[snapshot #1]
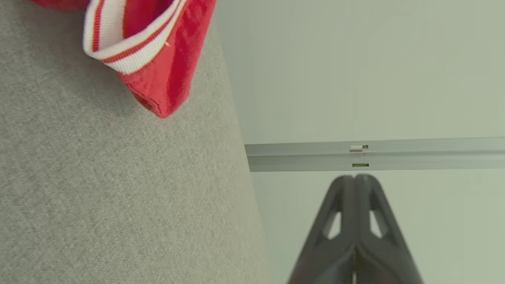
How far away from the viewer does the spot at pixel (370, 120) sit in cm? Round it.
approximately 74 centimeters
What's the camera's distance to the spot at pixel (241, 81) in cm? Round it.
approximately 77 centimeters
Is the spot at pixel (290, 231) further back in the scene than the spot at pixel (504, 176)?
yes
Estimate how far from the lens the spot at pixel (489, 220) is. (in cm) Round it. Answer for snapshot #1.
approximately 80 centimeters
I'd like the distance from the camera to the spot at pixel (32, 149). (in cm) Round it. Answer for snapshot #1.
approximately 19 centimeters
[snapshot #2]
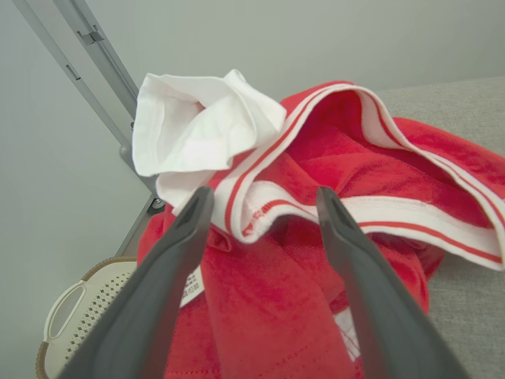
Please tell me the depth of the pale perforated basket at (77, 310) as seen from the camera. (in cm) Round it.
approximately 52 centimeters
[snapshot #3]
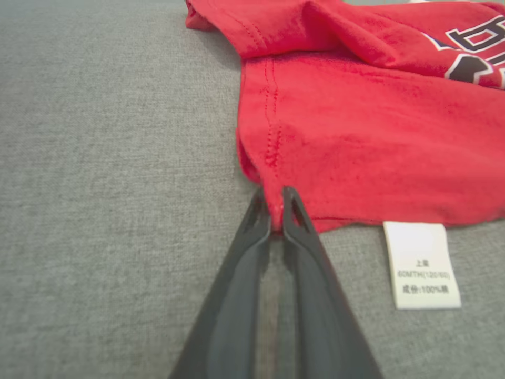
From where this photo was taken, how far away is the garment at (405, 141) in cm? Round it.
approximately 12 centimeters
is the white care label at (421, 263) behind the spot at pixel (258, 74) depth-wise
no
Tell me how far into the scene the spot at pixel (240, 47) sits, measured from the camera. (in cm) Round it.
approximately 15 centimeters
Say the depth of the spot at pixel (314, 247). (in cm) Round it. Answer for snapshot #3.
approximately 7 centimeters
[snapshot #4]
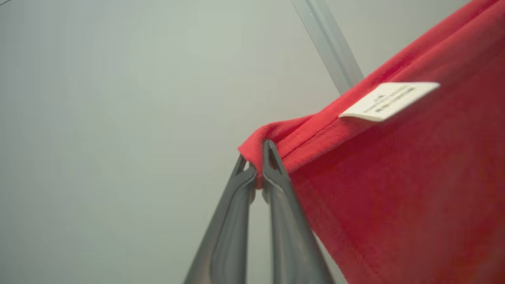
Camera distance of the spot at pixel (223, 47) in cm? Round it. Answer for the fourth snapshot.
approximately 45 centimeters
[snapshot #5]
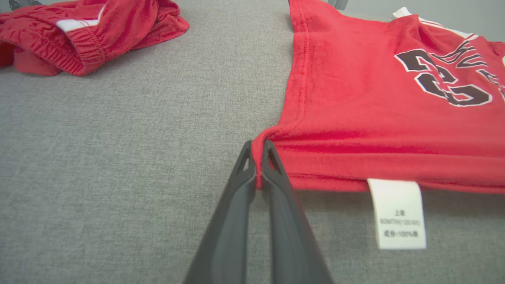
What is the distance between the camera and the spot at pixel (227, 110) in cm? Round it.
approximately 16 centimeters
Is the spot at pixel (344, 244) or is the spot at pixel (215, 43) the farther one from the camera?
the spot at pixel (215, 43)
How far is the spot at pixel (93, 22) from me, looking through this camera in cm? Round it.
approximately 15 centimeters
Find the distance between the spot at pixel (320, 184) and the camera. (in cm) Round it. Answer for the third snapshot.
approximately 11 centimeters
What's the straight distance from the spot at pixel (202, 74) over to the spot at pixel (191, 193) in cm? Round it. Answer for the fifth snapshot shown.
approximately 11 centimeters
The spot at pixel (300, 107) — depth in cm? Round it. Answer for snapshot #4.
approximately 45 centimeters
